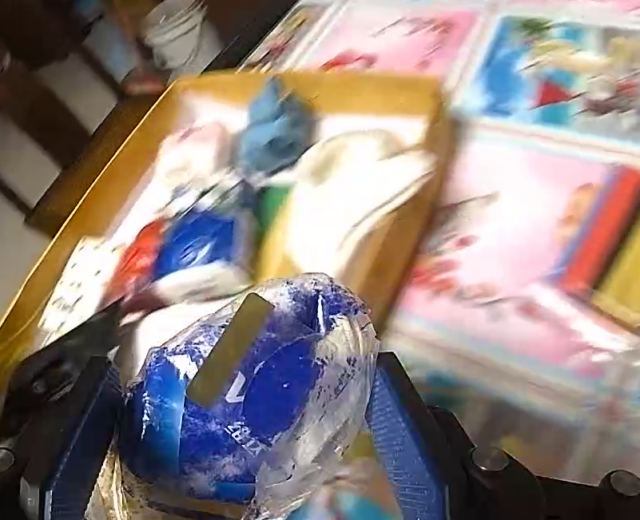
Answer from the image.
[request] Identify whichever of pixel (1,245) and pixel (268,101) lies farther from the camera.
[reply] In terms of distance to the camera, between pixel (1,245) and pixel (268,101) the larger belongs to pixel (1,245).
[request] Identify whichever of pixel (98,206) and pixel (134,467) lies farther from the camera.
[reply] In terms of distance to the camera, between pixel (98,206) and pixel (134,467) the larger belongs to pixel (98,206).
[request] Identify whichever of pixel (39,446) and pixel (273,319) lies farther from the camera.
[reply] In terms of distance to the camera, between pixel (39,446) and pixel (273,319) the larger belongs to pixel (273,319).
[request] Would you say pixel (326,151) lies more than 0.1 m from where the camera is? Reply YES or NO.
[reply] YES
